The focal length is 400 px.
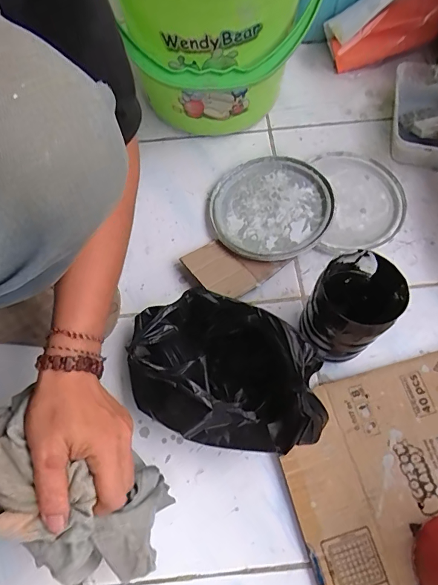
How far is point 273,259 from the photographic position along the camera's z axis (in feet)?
1.84

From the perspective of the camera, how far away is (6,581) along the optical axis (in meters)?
0.40

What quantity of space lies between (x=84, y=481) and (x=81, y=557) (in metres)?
0.06

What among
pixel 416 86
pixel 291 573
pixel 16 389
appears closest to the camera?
pixel 291 573

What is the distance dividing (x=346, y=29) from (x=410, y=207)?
13.59 inches

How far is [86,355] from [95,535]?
0.14m

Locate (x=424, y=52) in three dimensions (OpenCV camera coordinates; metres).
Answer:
(0.371, -0.432, 0.730)

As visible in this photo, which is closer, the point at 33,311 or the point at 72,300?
the point at 72,300

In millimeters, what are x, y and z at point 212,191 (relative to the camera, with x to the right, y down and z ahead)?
(-10, -156, 621)

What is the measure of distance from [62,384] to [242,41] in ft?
1.51

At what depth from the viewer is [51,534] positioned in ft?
1.00

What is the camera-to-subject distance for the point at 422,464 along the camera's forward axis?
464 mm

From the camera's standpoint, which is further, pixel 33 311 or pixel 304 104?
pixel 304 104

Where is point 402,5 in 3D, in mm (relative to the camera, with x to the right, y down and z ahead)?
(314, -491, 692)

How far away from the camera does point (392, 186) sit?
2.039 feet

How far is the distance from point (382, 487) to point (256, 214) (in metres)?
0.38

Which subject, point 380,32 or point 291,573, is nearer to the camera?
point 291,573

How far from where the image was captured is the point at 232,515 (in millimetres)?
452

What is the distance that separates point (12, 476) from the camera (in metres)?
0.30

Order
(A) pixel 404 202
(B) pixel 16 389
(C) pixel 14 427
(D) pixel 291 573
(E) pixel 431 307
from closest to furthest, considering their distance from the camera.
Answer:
(C) pixel 14 427
(D) pixel 291 573
(B) pixel 16 389
(E) pixel 431 307
(A) pixel 404 202

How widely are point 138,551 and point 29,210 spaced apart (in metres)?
0.29

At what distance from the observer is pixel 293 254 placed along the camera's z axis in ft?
1.83

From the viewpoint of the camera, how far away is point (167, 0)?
0.49 metres
